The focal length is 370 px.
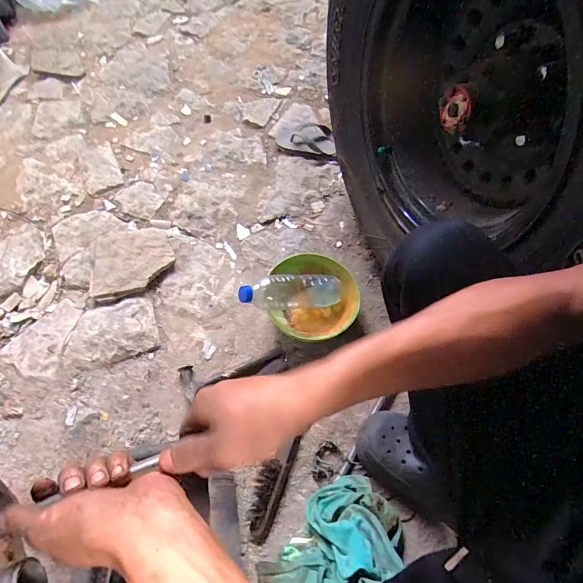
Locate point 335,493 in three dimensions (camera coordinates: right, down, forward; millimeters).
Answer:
(71, 324, 585)

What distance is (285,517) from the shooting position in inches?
24.00

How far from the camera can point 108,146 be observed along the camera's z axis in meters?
1.05

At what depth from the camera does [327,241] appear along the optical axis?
2.903 feet

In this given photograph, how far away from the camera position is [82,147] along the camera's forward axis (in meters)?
1.04

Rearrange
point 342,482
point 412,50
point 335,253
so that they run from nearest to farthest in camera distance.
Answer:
point 412,50 < point 342,482 < point 335,253

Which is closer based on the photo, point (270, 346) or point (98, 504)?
point (98, 504)

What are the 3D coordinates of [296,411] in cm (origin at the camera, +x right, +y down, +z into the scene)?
(0.4, 8.8, 26.8)

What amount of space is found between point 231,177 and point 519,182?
689 mm

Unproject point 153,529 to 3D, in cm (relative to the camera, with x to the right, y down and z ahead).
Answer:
(-9.1, 15.6, 24.0)

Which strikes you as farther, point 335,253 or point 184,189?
point 184,189

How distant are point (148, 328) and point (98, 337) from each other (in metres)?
0.10

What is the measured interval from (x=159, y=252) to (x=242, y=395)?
650 mm

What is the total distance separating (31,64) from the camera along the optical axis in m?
1.20

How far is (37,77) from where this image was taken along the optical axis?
3.855 ft

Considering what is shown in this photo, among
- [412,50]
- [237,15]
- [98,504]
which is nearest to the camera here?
[98,504]

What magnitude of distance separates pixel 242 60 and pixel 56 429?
1.21 meters

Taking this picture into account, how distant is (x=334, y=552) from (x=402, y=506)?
0.508 ft

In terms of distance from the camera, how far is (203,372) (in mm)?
741

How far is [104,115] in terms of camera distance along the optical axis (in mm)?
1104

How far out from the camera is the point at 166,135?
1068 millimetres

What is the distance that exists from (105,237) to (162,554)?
2.587 feet

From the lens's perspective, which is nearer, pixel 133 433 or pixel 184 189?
pixel 133 433
